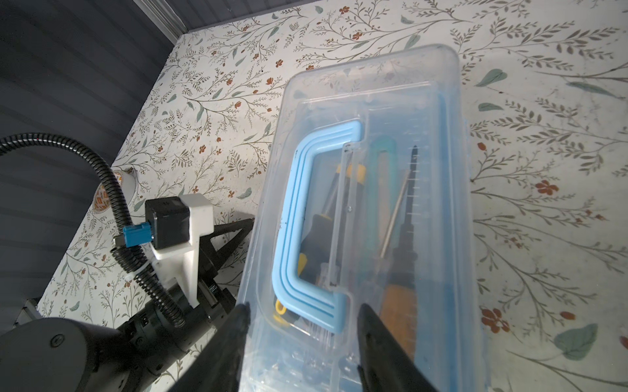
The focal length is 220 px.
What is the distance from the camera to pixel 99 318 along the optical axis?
37.3 centimetres

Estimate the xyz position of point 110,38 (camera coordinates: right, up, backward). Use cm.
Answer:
(-47.3, 35.3, -54.2)

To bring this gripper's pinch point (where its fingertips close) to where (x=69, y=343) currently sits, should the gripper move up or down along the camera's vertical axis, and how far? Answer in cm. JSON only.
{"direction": "down", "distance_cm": 3.4}

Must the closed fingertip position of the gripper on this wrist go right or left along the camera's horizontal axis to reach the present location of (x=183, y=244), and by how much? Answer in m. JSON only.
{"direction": "left", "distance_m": 0.098}

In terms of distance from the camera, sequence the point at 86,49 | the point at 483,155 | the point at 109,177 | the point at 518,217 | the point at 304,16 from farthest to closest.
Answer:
the point at 86,49 > the point at 304,16 > the point at 483,155 > the point at 518,217 > the point at 109,177

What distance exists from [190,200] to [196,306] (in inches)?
3.79

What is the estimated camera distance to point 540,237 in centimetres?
19.7

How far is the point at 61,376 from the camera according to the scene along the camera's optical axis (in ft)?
0.397

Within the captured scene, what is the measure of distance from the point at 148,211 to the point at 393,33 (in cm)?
39.4

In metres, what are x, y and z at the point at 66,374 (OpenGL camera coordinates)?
(-0.131, -0.096, -0.122)

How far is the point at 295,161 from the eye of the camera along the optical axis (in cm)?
16.7

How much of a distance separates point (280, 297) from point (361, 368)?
0.217ft

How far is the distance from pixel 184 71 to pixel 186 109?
13.2cm

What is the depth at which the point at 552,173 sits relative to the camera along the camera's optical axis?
20.9 cm

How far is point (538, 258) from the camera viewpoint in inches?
7.60

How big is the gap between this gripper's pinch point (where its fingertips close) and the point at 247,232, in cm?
22.3

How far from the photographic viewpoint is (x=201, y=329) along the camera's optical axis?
21.1 cm

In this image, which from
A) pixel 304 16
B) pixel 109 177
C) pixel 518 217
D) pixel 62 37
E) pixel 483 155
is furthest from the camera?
pixel 62 37

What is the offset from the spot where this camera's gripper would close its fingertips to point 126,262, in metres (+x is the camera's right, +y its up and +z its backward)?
(-0.131, 0.000, -0.071)

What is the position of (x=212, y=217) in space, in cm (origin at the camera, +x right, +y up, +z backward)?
(-7.8, -2.1, -19.1)

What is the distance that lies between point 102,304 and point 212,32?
60.5 cm

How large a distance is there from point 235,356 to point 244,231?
23.1 cm

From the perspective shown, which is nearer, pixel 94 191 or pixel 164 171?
pixel 164 171

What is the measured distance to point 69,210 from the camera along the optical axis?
51.0 cm

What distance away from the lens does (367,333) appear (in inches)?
3.14

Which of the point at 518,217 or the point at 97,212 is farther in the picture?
the point at 97,212

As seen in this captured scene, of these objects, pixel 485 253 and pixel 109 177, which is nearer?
pixel 109 177
